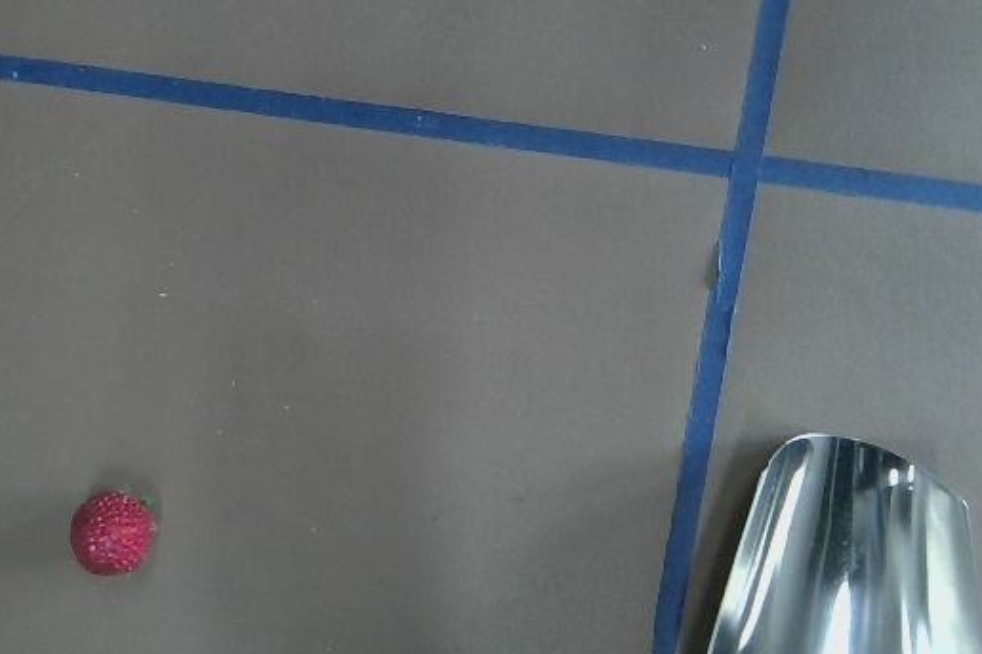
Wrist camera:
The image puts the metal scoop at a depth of 31.3 centimetres.
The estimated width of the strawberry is 3.1 centimetres.
